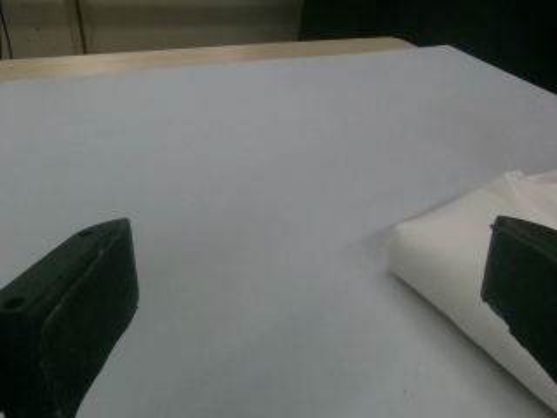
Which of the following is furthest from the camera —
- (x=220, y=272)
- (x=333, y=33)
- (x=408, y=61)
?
(x=333, y=33)

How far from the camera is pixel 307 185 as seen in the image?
0.257 metres

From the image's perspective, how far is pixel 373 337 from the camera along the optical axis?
177mm

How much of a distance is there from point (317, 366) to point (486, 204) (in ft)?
0.461

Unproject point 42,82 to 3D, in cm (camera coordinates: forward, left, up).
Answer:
(30.8, 19.6, 10.5)

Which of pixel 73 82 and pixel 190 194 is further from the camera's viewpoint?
pixel 73 82

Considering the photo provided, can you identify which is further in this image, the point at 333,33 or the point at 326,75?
the point at 333,33

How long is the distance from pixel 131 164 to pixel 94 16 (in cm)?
128.7

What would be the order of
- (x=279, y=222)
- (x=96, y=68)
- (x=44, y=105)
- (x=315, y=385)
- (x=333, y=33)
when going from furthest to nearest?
(x=333, y=33) → (x=96, y=68) → (x=44, y=105) → (x=279, y=222) → (x=315, y=385)

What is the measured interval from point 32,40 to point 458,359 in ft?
4.735

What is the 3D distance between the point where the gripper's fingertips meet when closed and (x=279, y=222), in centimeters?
11.3

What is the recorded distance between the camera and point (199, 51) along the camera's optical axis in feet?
1.553

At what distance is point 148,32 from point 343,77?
48.46 inches

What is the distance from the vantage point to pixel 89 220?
205mm

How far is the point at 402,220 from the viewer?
0.813 ft

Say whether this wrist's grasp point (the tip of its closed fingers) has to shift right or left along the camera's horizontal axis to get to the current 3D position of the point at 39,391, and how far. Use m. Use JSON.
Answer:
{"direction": "left", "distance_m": 0.045}

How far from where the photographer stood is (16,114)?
0.879ft

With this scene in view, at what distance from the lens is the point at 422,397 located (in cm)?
15.9

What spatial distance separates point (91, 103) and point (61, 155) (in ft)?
0.237

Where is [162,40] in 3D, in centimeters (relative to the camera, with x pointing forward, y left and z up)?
(143.2, 44.3, 64.2)

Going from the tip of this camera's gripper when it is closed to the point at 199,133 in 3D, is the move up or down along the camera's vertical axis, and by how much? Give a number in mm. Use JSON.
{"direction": "up", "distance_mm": 64}

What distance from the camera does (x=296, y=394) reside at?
6.04 inches

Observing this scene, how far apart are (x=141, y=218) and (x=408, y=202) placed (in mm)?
175

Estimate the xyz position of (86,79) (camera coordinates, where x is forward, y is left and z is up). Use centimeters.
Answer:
(32.2, 16.6, 11.2)

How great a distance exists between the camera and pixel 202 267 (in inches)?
7.63

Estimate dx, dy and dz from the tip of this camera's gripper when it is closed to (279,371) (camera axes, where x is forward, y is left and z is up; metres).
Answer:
(0.046, 0.007, -0.061)

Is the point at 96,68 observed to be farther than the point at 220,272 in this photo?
Yes
